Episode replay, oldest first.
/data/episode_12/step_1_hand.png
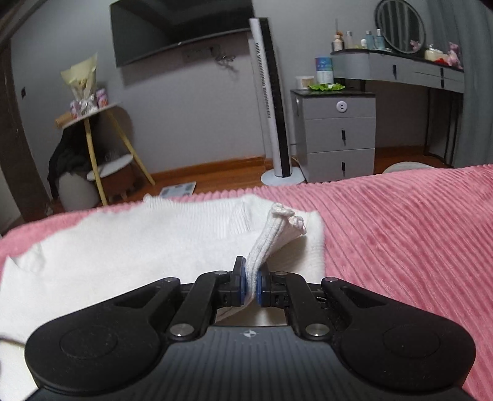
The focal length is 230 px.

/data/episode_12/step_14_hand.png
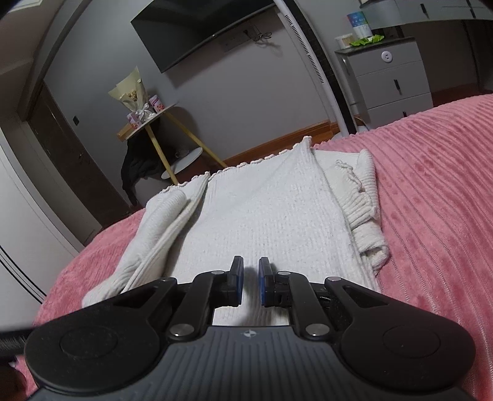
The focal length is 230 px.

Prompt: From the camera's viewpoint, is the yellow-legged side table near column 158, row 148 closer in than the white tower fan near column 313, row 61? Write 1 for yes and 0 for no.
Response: 0

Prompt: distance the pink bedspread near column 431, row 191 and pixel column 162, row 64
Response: 170.4 cm

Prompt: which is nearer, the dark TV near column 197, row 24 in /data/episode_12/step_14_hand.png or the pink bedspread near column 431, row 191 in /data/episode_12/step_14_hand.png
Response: The pink bedspread, it seems.

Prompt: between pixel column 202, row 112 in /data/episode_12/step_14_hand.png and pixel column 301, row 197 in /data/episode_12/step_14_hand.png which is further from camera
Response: Pixel column 202, row 112 in /data/episode_12/step_14_hand.png, I'd say.

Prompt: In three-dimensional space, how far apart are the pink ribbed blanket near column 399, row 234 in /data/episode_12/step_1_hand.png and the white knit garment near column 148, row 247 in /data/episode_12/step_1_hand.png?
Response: It comes to 25.6 cm.

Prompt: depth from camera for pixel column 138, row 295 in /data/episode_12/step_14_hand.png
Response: It's 7.3 cm away.

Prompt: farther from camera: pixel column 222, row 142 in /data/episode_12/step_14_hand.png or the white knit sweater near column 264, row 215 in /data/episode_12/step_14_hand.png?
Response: I think pixel column 222, row 142 in /data/episode_12/step_14_hand.png.

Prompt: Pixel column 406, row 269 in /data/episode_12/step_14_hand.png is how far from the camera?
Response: Somewhere near 12.2 cm.

